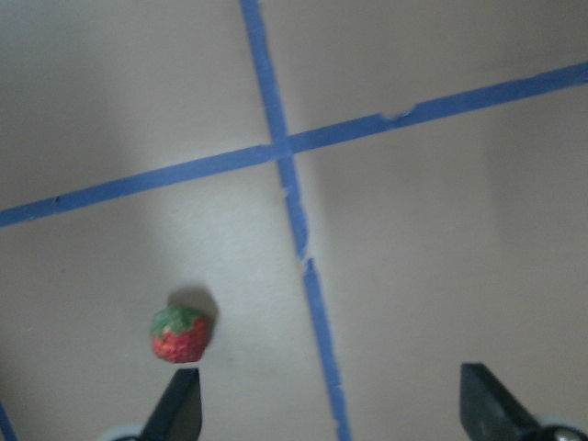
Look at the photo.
Determine whether the red strawberry is within 6.2 centimeters of the end-effector fingertips.
(A) No
(B) Yes
(A) No
